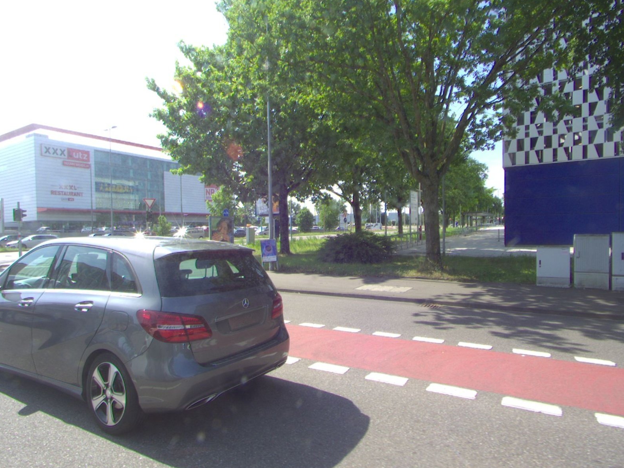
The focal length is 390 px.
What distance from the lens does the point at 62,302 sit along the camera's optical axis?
3540 mm

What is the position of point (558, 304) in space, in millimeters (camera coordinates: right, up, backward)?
(5565, -1534, -8906)

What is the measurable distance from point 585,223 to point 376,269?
50.2 ft

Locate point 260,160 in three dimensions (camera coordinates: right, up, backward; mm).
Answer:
(-2671, 3666, -20047)

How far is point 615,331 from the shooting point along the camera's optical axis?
6.83 metres

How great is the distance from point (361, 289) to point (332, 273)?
3282 mm

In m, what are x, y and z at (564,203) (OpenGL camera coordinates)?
(14.77, 1.72, -23.23)

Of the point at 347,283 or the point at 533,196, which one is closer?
the point at 347,283

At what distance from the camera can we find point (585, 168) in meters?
22.7

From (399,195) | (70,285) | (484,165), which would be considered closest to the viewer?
(70,285)

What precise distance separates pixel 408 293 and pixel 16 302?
883 cm

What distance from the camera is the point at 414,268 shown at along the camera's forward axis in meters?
14.9

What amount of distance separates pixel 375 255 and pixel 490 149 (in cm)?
640

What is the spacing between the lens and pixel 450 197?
52200 millimetres

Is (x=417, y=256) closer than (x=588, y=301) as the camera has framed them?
No

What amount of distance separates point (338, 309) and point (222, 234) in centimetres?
1480

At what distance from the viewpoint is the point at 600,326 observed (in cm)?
721

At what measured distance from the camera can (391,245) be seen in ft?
65.0

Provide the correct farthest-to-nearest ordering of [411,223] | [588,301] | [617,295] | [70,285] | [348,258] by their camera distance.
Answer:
[411,223] > [348,258] > [617,295] > [588,301] > [70,285]

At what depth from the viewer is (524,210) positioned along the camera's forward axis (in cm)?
2426

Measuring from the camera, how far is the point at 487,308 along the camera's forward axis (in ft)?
29.4

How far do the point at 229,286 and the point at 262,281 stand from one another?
50 cm

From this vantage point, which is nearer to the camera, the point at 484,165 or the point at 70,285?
the point at 70,285
